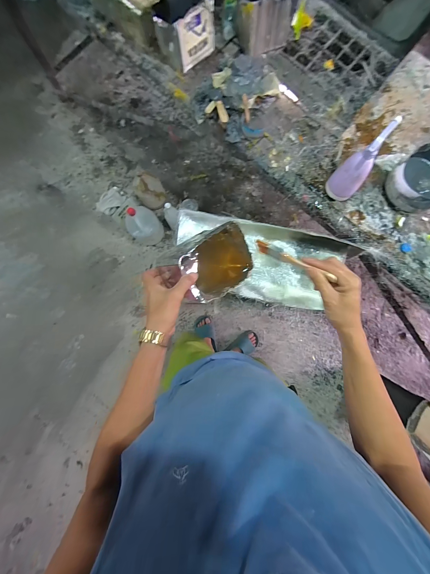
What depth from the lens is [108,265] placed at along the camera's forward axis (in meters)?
1.466

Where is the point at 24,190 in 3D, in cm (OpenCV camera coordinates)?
(-117.7, -59.9, 152.8)

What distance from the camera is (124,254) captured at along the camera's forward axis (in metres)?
1.471

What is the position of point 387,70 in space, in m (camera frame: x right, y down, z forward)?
(0.576, -0.716, 0.739)

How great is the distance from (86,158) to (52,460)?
1803 mm

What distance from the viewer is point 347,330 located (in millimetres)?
359

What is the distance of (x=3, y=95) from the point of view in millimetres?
1577

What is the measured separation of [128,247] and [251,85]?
3.479ft

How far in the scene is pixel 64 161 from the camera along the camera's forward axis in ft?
5.027

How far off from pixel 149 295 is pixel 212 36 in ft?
2.838

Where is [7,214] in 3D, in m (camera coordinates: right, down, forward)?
(-1.263, -0.442, 1.504)

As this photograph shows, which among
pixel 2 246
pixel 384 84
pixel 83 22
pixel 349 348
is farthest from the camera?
pixel 2 246

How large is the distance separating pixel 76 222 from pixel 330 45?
147.2 centimetres

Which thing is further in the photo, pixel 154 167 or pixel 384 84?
pixel 154 167

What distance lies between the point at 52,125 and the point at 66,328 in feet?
4.258

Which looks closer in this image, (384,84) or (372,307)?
(384,84)

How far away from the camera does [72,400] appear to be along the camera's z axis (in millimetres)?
1395

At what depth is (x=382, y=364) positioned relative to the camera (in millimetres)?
1340

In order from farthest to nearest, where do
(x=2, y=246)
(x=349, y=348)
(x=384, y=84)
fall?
(x=2, y=246) > (x=384, y=84) > (x=349, y=348)

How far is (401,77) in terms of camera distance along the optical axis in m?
0.711

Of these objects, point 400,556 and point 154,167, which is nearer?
point 400,556

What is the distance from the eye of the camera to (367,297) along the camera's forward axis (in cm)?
136.4

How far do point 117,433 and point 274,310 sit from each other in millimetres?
1157
